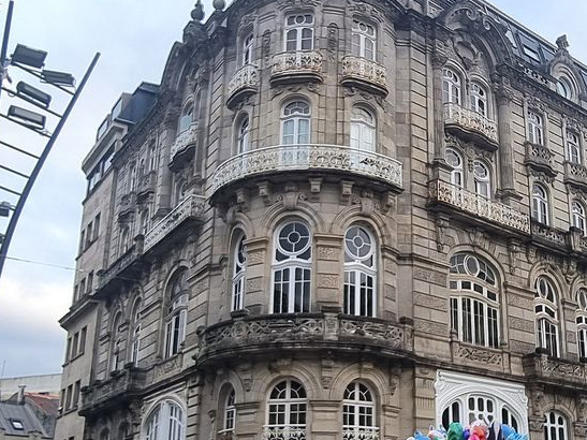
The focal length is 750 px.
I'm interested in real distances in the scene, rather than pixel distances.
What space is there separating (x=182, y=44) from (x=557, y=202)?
17198mm

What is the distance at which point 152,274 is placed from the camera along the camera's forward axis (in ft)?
109

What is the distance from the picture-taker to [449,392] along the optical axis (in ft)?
77.8

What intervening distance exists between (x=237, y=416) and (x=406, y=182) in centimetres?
965

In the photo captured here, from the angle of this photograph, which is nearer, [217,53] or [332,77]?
[332,77]

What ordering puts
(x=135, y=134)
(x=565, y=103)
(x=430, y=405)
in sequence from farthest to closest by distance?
(x=135, y=134) → (x=565, y=103) → (x=430, y=405)

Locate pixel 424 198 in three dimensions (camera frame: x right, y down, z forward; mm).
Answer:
(4561, -780, 25774)

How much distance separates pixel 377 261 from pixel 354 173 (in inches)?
114

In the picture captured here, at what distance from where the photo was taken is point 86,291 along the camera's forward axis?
141 feet

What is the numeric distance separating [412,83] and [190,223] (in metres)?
9.74

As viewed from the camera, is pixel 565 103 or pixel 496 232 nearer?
pixel 496 232

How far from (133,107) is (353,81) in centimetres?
1942

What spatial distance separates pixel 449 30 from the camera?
29.2 m

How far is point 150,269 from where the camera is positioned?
33410mm

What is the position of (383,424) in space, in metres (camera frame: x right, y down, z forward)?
(2.67, 6.09, 21.82)

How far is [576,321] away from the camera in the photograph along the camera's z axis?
28816 mm

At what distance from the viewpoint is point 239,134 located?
2730 centimetres

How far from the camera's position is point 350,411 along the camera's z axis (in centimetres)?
2187

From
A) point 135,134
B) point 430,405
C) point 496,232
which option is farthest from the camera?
point 135,134

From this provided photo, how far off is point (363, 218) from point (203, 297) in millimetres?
6445

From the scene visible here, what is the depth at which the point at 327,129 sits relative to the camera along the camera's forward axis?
25.0 metres

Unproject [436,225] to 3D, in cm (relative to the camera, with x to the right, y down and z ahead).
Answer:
(497, 19, 2567)
